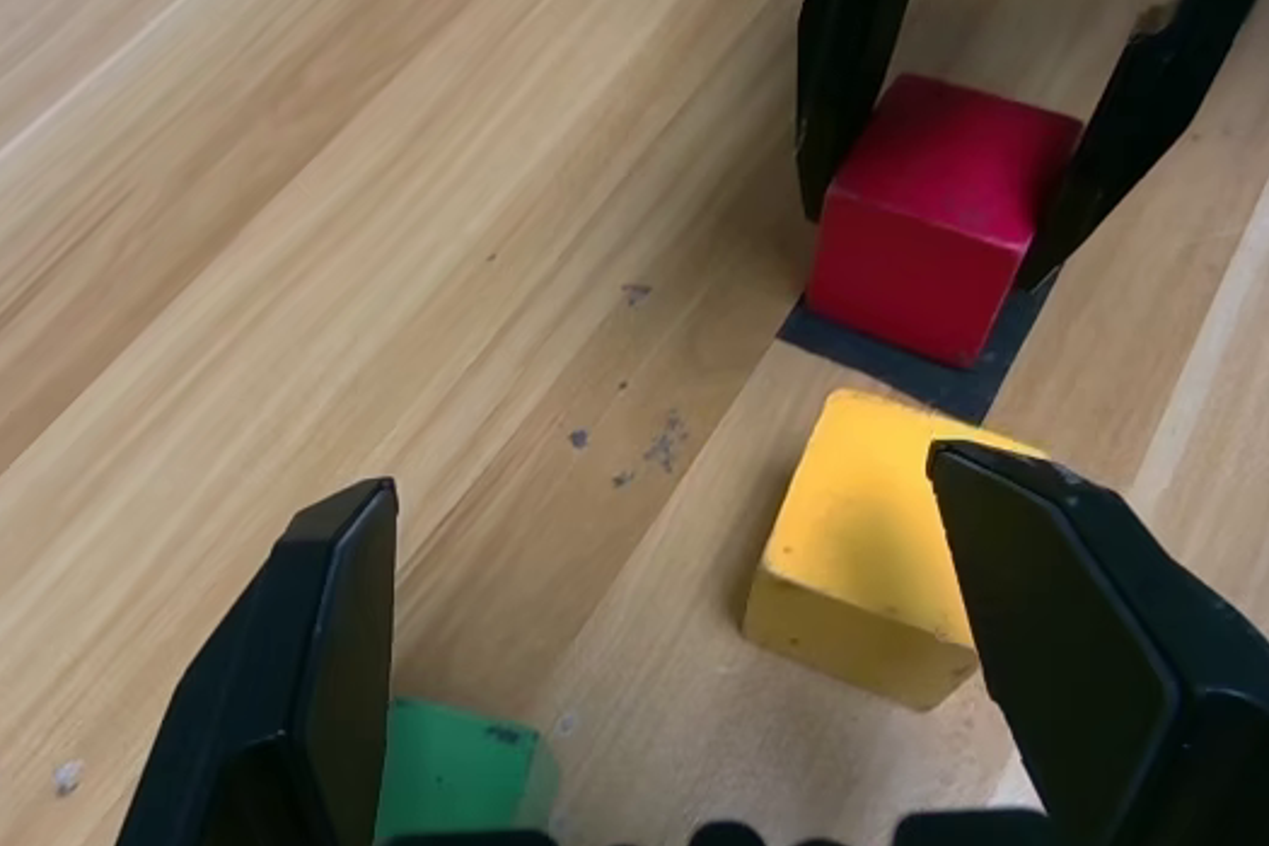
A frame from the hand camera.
> Measured against the green block @ <460, 769>, does the yellow block @ <856, 595> sit left or right in the frame?
Right.
> Would a finger opening of 8.4 centimetres be wide enough for the red block @ <939, 196>?
Yes.
> With the red block @ <939, 196> as the reference, is the green block @ <460, 769> to its left or right in the image?
Left.
> For the green block @ <460, 769> to reach the red block @ <939, 196>, which vertical direction in the image does it need to move?
Up.
